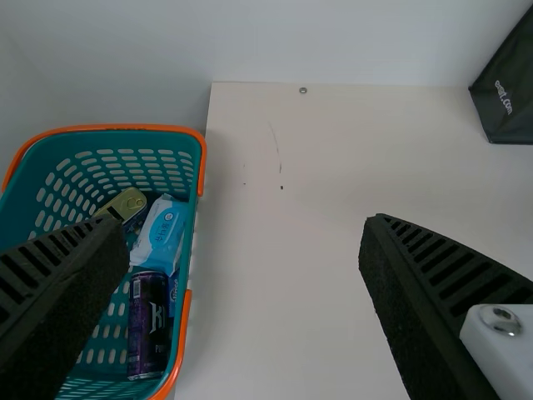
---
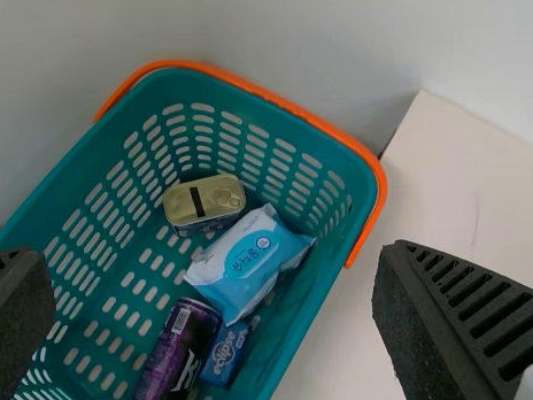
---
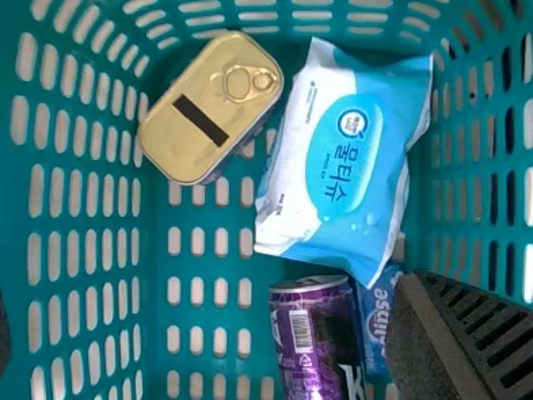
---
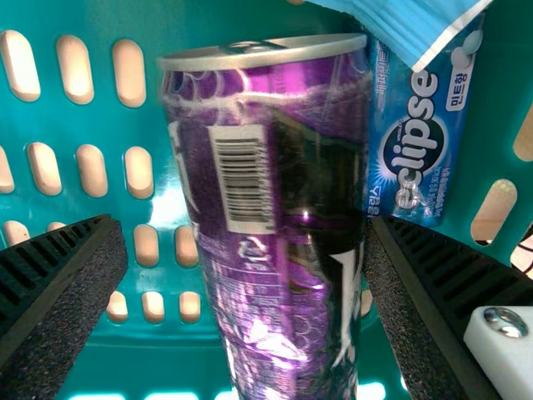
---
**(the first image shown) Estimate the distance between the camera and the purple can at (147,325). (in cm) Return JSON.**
{"result_cm": 48}

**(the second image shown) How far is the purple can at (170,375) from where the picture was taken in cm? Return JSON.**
{"result_cm": 45}

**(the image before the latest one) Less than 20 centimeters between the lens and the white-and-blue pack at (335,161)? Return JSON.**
{"result": false}

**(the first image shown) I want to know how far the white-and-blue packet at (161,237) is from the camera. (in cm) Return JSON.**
{"result_cm": 55}

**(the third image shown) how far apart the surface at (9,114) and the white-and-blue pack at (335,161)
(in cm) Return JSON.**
{"result_cm": 19}

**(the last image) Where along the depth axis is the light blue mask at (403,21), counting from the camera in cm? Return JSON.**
{"result_cm": 8}

